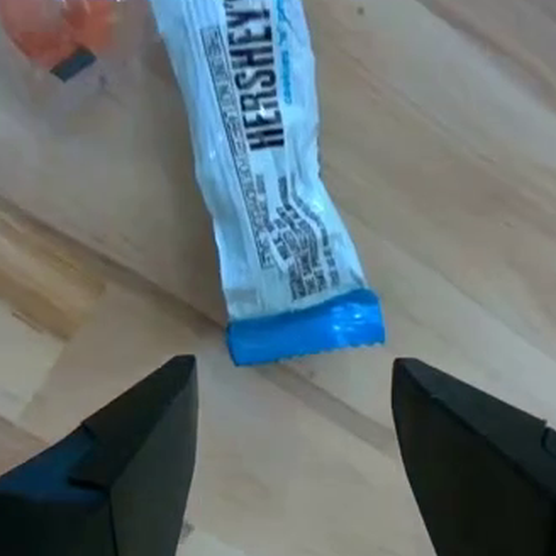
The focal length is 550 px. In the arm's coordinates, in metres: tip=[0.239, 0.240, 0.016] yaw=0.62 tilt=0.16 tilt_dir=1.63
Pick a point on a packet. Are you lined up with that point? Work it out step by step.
Packet: pixel (304, 311)
Where the gripper would land: (292, 368)
Offset right in the image ~ 0.002 m
Offset up in the image ~ 0.012 m
Image right, in the arm's axes = (cos(yaw), sin(yaw)) = (cos(0.62), sin(0.62)) = (0.814, 0.581)
Image up, in the arm's axes = (-sin(yaw), cos(yaw)) = (-0.581, 0.814)
Move = offset right * image right + offset up * image up = 0.002 * (0.814, 0.581) + 0.012 * (-0.581, 0.814) = (-0.005, 0.011) m
Target = tip + move = (0.239, 0.240) + (-0.005, 0.011) = (0.234, 0.251) m
Length of the move = sqrt((-0.005)**2 + 0.011**2) = 0.012 m
Lined up (within 0.02 m)? 0.012 < 0.02, so yes
